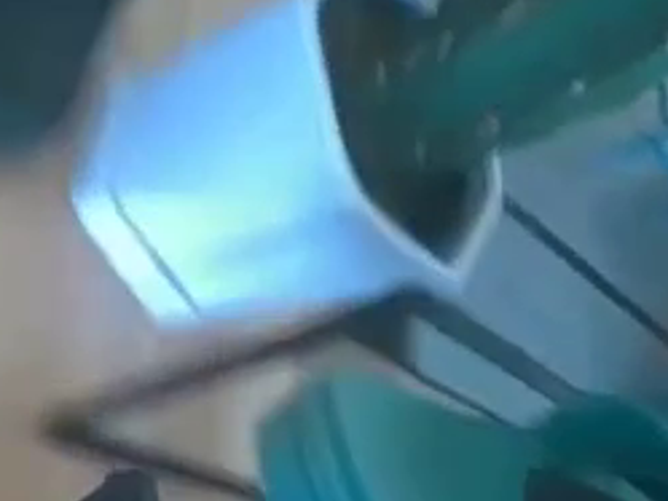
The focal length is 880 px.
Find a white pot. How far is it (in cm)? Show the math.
Pixel: (234, 223)
Edges: (213, 37), (379, 294)
Size in pixels = sqrt((379 - 213)^2 + (294 - 37)^2) = 306 px
Actual size ≈ 11.8 cm
Distance from the camera = focal length * actual size / size in pixels = 880 * 11.8 / 306 = 33.9 cm
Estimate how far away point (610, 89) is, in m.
0.281
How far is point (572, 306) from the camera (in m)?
2.776
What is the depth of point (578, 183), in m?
3.015
